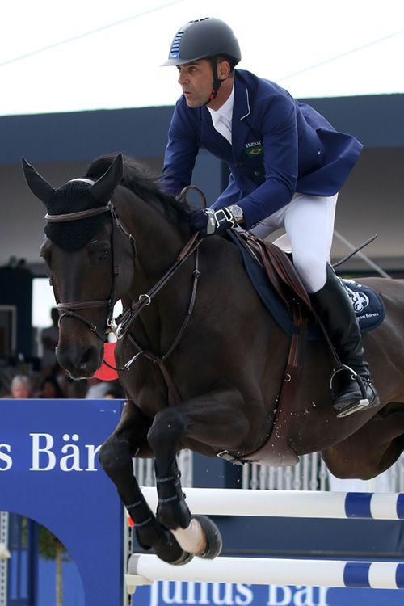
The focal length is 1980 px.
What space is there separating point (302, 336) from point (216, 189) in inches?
299

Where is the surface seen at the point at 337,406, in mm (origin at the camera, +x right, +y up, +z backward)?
(543, -413, -7961)

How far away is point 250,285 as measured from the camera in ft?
25.2

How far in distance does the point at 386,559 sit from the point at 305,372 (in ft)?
22.9

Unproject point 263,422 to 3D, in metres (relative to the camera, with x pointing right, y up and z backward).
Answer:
(0.24, -0.46, -7.62)

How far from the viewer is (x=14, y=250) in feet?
101

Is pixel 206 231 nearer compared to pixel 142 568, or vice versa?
pixel 206 231

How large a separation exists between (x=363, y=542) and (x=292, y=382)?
747 centimetres

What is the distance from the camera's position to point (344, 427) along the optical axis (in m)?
8.43

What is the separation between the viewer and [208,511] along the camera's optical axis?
898 cm

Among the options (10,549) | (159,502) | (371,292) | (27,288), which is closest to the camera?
(159,502)

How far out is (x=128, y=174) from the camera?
7414mm

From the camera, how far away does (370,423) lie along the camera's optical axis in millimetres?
9547

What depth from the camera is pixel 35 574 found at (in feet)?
41.4

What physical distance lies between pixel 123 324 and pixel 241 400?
1.79ft

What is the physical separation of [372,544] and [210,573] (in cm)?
630

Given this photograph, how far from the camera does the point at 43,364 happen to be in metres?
31.7

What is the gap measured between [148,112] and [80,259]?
10.1 meters

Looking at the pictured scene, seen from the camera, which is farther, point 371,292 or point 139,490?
point 371,292

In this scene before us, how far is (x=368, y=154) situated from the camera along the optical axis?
59.0ft

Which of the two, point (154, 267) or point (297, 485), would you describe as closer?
point (154, 267)

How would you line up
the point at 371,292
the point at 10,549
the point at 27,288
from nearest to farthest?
the point at 371,292
the point at 10,549
the point at 27,288

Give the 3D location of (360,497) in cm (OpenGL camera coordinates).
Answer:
(70, -85, -870)
